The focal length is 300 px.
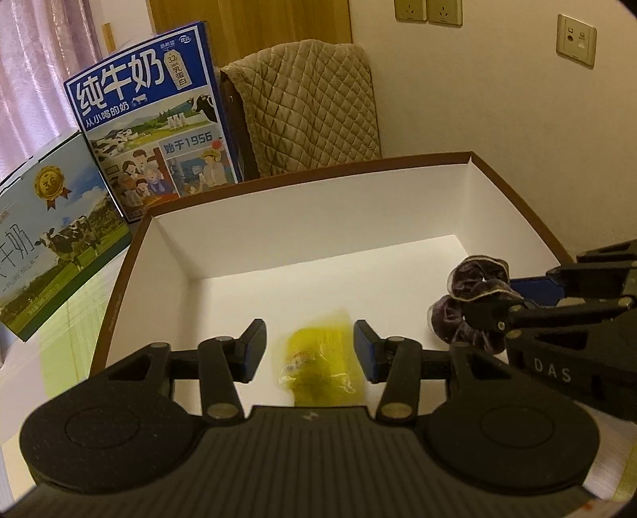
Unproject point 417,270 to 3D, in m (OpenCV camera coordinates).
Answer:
(0.119, 0.019, 0.318)

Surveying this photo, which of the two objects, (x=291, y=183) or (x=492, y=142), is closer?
(x=291, y=183)

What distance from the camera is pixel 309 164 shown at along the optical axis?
652mm

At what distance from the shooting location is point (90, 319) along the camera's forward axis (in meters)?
0.317

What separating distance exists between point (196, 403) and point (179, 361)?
18.3cm

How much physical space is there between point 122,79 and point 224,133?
0.587ft

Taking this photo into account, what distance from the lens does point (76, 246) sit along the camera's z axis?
13.17 inches

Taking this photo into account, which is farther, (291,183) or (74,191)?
(74,191)

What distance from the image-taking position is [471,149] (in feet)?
2.021

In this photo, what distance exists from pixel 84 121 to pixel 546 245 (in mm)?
569

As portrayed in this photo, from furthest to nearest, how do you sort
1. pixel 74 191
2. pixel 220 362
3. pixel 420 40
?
pixel 420 40 → pixel 74 191 → pixel 220 362

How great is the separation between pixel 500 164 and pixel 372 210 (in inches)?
19.63

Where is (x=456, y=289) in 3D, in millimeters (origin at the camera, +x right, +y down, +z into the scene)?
(94, 23, 175)

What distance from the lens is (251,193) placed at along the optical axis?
0.270 m

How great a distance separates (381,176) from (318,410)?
0.248m

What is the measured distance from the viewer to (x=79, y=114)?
302 millimetres

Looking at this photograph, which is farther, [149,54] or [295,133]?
[295,133]

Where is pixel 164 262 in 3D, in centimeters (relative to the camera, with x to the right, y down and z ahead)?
(-15.1, 1.0, 28.0)

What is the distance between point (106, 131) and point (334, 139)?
507 millimetres

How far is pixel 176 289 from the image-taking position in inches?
11.69

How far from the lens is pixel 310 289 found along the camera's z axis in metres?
0.319

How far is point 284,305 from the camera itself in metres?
0.308

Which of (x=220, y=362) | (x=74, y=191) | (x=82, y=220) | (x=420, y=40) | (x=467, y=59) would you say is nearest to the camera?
(x=220, y=362)
